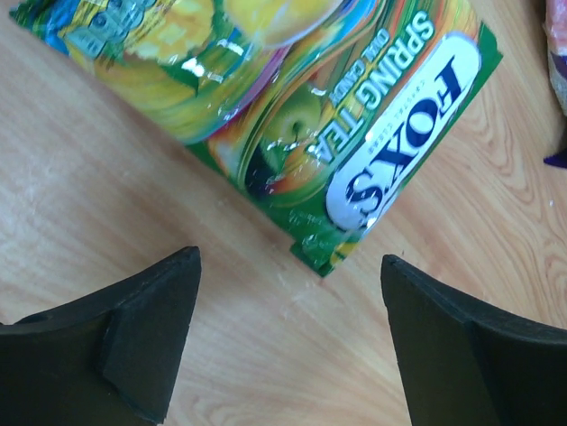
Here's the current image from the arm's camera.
**Question:** Camera distance of pixel <260, 267>? Use a full sentence.
**Answer:** The camera sees pixel <260, 267> at a depth of 16.5 centimeters.

**Question:** How far away from the viewer does pixel <382, 122> sit? Use a full sentence.
**Answer:** The camera's distance to pixel <382, 122> comes out to 13.8 centimeters.

**Question:** Which of pixel <437, 331> or pixel <451, 23> is the shorter distance from the camera? Use a full sentence.
**Answer:** Of pixel <437, 331> and pixel <451, 23>, the lower depth value goes to pixel <437, 331>.

**Question:** Guess how far pixel <299, 144> is from the lens. Use a full sentence.
**Answer:** The camera sees pixel <299, 144> at a depth of 12.9 centimeters.

